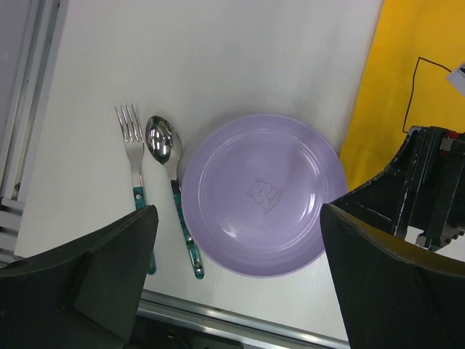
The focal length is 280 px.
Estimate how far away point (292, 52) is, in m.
0.349
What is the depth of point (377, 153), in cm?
35.9
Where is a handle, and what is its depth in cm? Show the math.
Pixel: (196, 261)
Opposite edges: (173, 180), (201, 278)
Span in the image = sqrt((201 - 173)^2 + (278 - 180)^2) = 102 px
Actual span ≈ 13.3 cm
Distance = focal length * actual span / span in the image = 280 * 13.3 / 102 = 36.5 cm
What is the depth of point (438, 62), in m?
0.349
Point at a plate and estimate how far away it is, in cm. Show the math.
Pixel: (260, 178)
Opposite edges: (231, 270), (290, 118)
Span in the image = sqrt((290 - 231)^2 + (270 - 118)^2) = 163 px
Actual span ≈ 20.3 cm
Distance = focal length * actual span / span in the image = 280 * 20.3 / 163 = 34.9 cm
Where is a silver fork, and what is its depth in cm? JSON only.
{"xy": [131, 130], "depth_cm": 35.4}
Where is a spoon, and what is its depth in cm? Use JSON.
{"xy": [162, 138], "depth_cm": 33.7}
